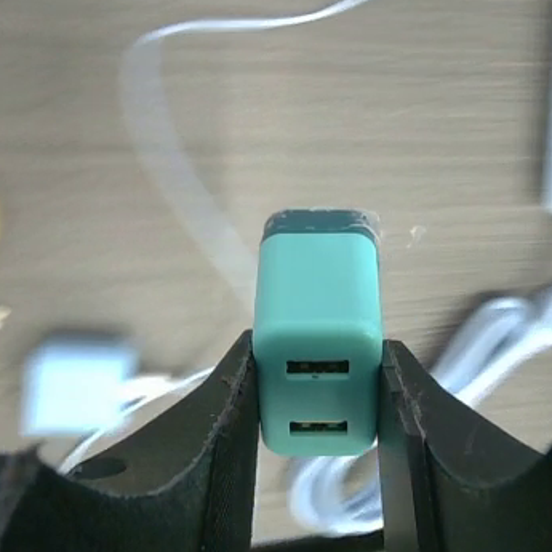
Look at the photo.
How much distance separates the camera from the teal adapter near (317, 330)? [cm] 12.3 cm
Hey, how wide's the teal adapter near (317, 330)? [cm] 2.5 cm
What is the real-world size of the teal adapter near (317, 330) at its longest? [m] 0.056 m
